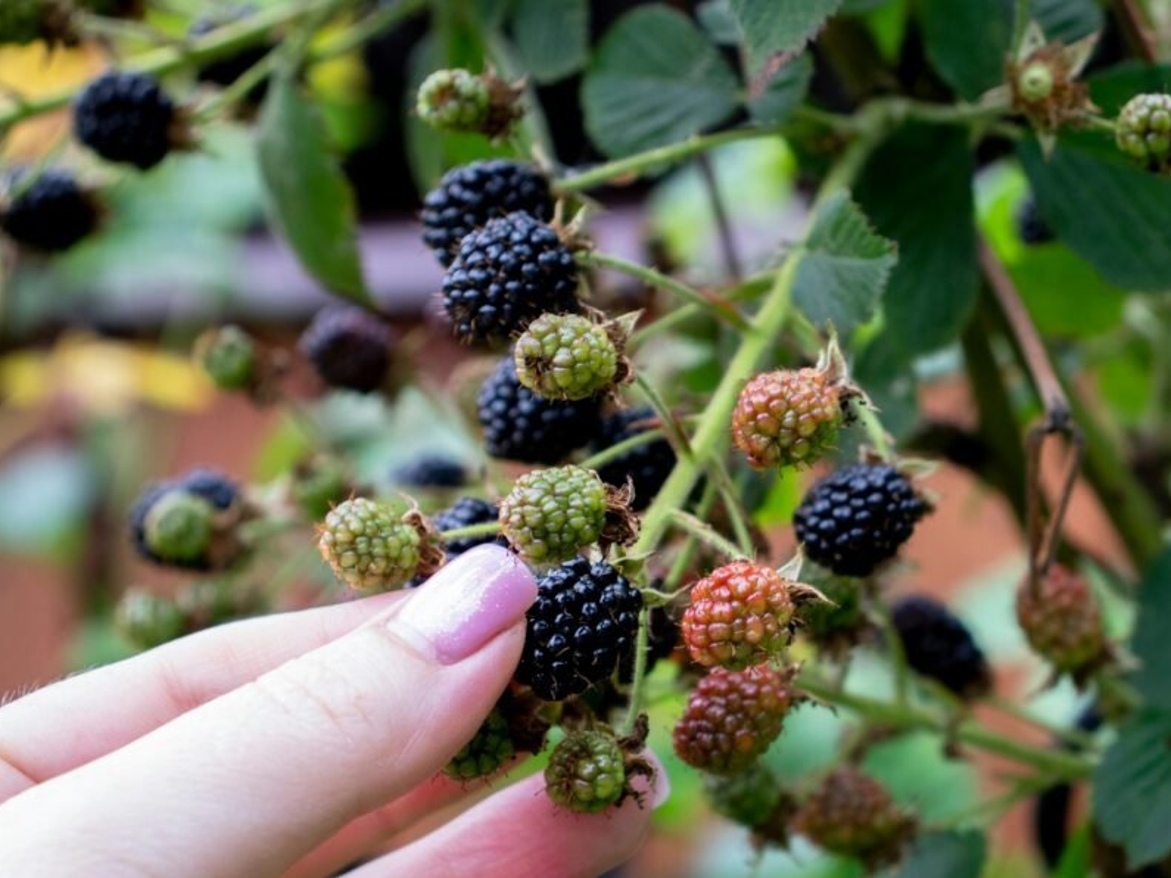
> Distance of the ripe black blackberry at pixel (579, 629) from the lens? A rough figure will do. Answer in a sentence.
The ripe black blackberry at pixel (579, 629) appears at a camera distance of 0.30 meters.
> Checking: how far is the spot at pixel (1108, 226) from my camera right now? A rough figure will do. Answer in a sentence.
The distance between the lens and the spot at pixel (1108, 226) is 0.40 meters.
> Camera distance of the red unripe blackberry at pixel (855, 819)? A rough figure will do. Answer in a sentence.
The depth at the red unripe blackberry at pixel (855, 819) is 0.39 meters.
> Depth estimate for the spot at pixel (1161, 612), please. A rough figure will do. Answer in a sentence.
From where the picture was taken, the spot at pixel (1161, 612) is about 0.43 meters away.
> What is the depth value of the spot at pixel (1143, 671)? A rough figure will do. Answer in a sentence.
The range from the camera to the spot at pixel (1143, 671) is 0.42 meters.
